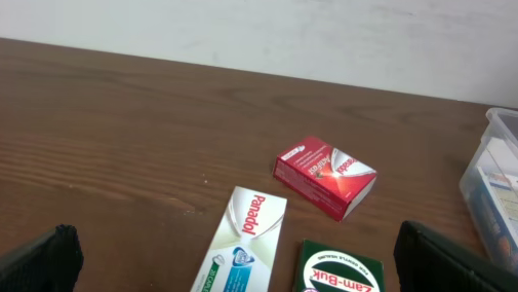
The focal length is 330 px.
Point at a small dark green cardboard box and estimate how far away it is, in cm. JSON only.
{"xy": [337, 275], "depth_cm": 25.0}
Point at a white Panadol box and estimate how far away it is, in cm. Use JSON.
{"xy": [231, 285], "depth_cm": 23.1}
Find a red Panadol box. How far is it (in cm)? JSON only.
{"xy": [320, 172], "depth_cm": 34.3}
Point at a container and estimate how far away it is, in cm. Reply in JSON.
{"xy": [509, 178], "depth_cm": 30.1}
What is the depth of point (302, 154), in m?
0.363
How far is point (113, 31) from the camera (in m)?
0.595
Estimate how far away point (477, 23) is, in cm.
53.4
